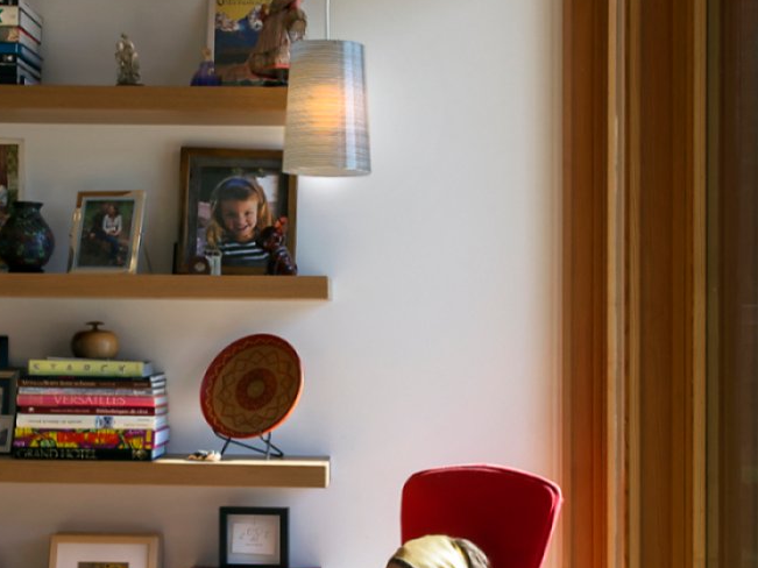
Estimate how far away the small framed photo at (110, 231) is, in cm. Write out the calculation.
Endpoints: (106, 190), (106, 271)
Real size ≈ 21.1 cm
Size in pixels = 271 − 190 = 81 px
Focal length ≈ 1680 px
Depth = focal length × real size ÷ size in pixels = 1680 × 21.1 ÷ 81 = 437.6 cm
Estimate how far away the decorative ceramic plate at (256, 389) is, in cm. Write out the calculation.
Endpoints: (251, 334), (250, 441)
Real size ≈ 27.5 cm
Size in pixels = √((251 − 250)² + (441 − 334)²) = 107 px
Depth = focal length × real size ÷ size in pixels = 1680 × 27.5 ÷ 107 = 431.8 cm
